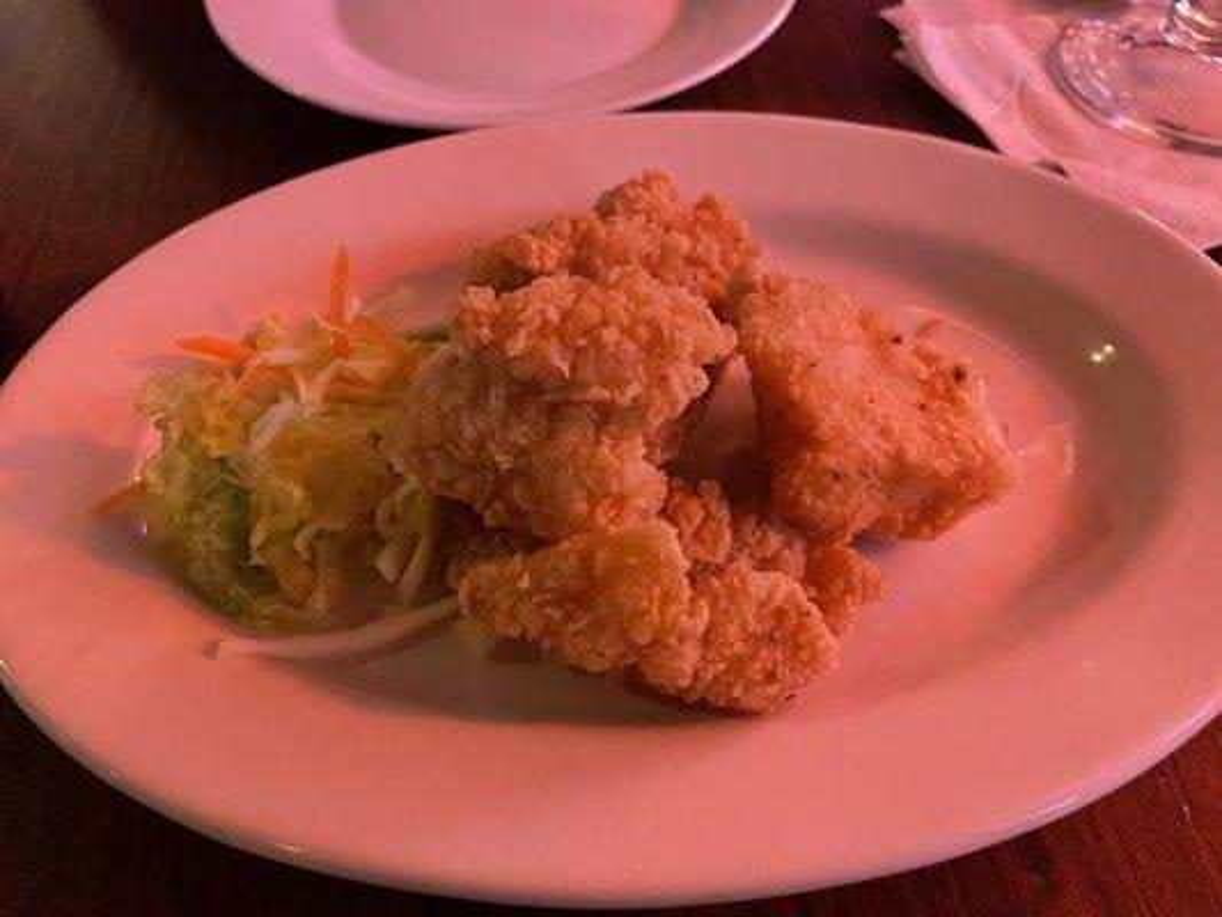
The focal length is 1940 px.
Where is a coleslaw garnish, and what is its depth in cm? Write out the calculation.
Position in the image: (287, 464)
Edge pixels: (228, 615), (347, 253)
Apparent span = sqrt((347 - 228)**2 + (615 - 253)**2) = 381 px
Real span ~ 8.0 cm
Distance from the camera = focal length * real span / apparent span = 1940 * 8.0 / 381 = 40.7 cm
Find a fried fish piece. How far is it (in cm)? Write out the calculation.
Position in the image: (656, 617)
Edge pixels: (468, 576), (835, 659)
Apparent span = sqrt((835 - 468)**2 + (659 - 576)**2) = 376 px
Real span ~ 7.0 cm
Distance from the camera = focal length * real span / apparent span = 1940 * 7.0 / 376 = 36.1 cm
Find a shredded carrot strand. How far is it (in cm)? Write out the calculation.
Position in the image: (340, 290)
Edge pixels: (338, 326), (342, 246)
Apparent span = sqrt((342 - 338)**2 + (326 - 246)**2) = 80 px
Real span ~ 1.9 cm
Distance from the camera = focal length * real span / apparent span = 1940 * 1.9 / 80 = 46.1 cm
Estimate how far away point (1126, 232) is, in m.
0.446
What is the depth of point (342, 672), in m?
0.384
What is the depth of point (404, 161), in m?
0.484
